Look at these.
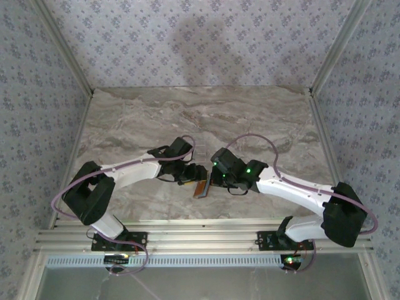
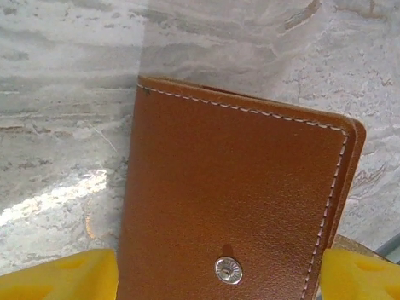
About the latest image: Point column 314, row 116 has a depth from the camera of 0.089 m.
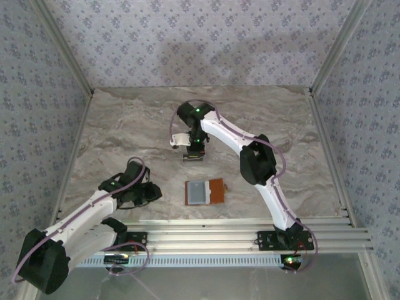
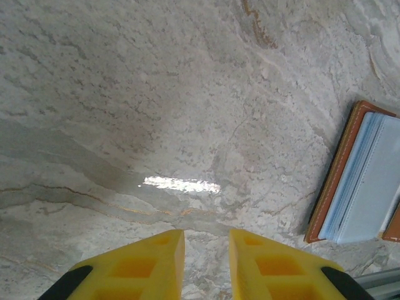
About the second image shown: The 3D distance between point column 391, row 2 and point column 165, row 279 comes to 0.187 m.
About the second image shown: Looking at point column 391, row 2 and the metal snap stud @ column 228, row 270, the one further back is point column 391, row 2.
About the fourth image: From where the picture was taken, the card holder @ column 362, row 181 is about 0.165 m away.
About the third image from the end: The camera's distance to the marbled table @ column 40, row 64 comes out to 0.102 m.
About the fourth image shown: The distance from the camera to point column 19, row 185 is 0.092 m.
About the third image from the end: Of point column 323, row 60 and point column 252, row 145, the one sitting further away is point column 323, row 60.
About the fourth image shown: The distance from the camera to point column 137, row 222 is 0.119 m.
